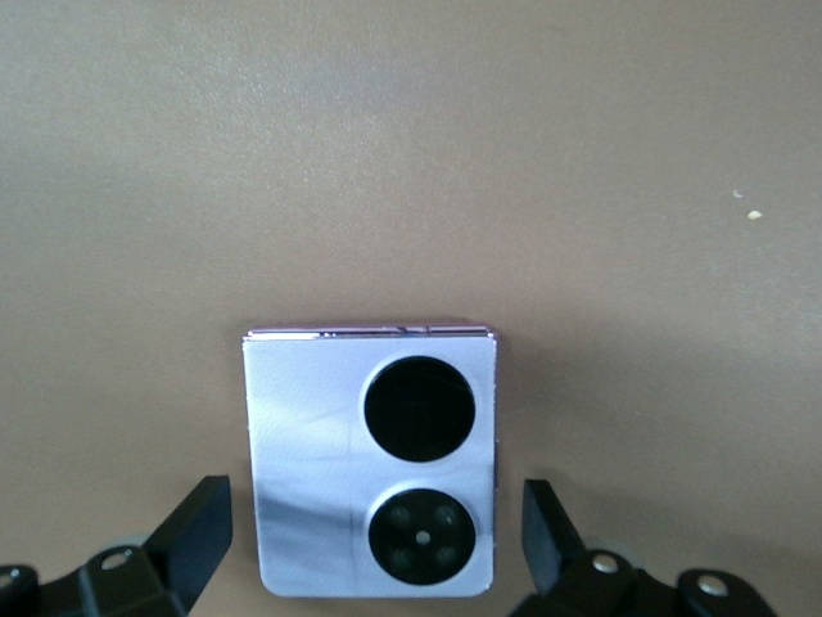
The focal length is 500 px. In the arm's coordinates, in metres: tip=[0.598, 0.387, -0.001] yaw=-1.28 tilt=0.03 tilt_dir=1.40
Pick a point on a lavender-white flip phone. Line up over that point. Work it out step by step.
Lavender-white flip phone: pixel (370, 459)
Going straight down, the gripper lands at: (381, 491)
Error right in the picture ≈ -0.003 m
Error up in the picture ≈ 0.015 m
Picture right, in the arm's axes = (cos(yaw), sin(yaw)) = (cos(-1.28), sin(-1.28)) = (0.287, -0.958)
Picture up, in the arm's axes = (-sin(yaw), cos(yaw)) = (0.958, 0.287)
Move = error right × picture right + error up × picture up = -0.003 × (0.287, -0.958) + 0.015 × (0.958, 0.287) = (0.014, 0.007) m
Target = tip + move = (0.598, 0.387) + (0.014, 0.007) = (0.612, 0.394) m
Length of the move = √(0.014² + 0.007²) = 0.016 m
Lined up before moving (within 0.02 m)? 0.016 < 0.02, so yes
